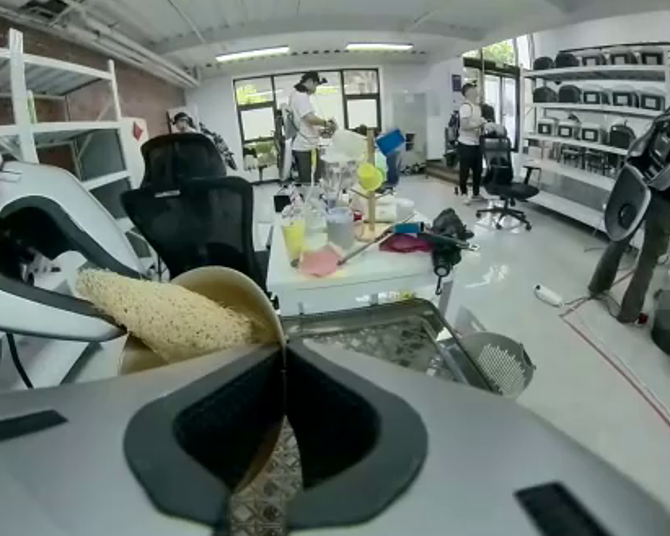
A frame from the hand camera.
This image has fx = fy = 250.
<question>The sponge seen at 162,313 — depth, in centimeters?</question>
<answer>The sponge seen at 162,313 is at a depth of 9.5 centimeters.</answer>
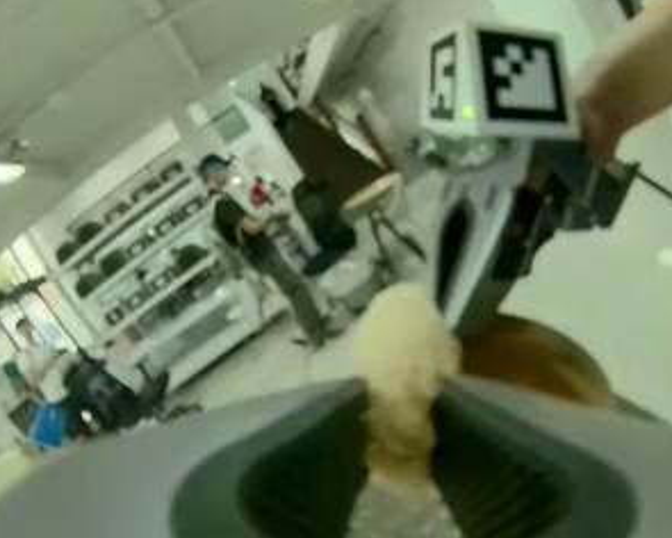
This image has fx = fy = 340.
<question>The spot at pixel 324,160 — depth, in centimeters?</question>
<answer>The spot at pixel 324,160 is at a depth of 499.2 centimeters.</answer>
